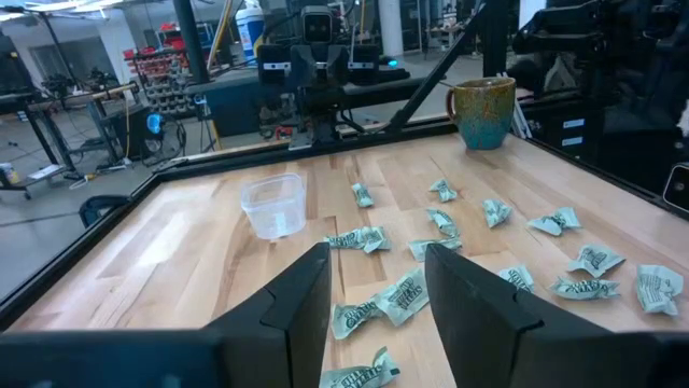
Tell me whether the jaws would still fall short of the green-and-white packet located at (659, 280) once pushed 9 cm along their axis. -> yes
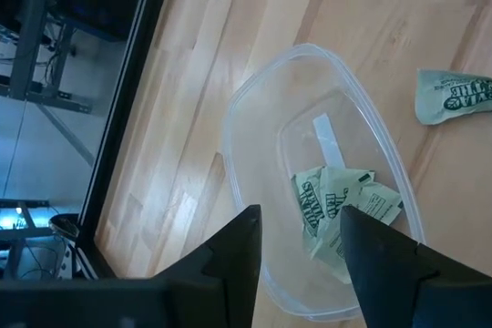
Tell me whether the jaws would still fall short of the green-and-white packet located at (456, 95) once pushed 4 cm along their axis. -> yes
